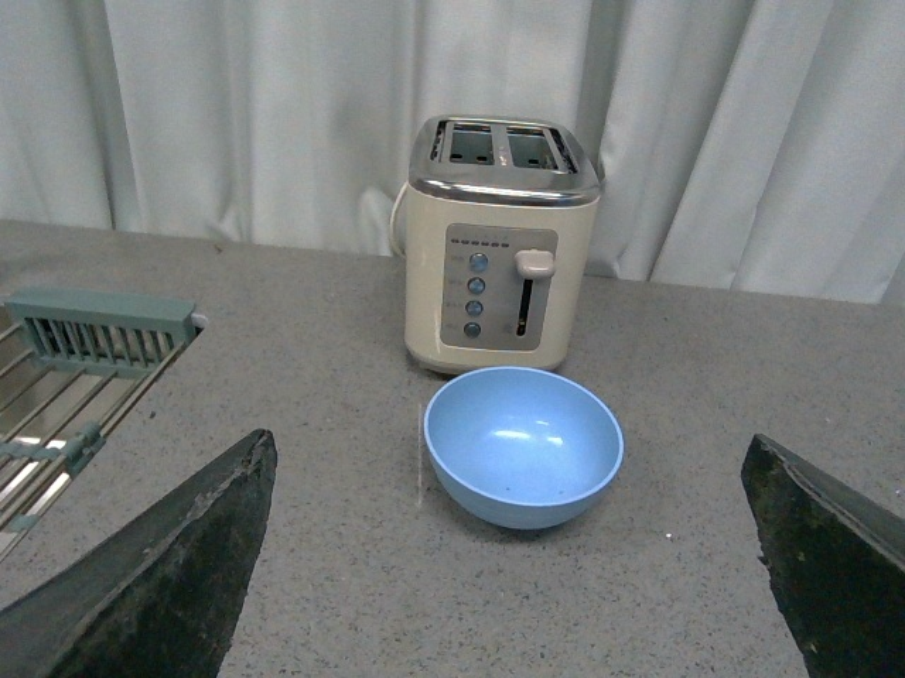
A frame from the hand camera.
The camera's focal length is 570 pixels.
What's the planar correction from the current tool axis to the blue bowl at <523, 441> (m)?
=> 0.046 to the right, 0.216 down
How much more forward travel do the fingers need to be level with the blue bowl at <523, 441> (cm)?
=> 26.5
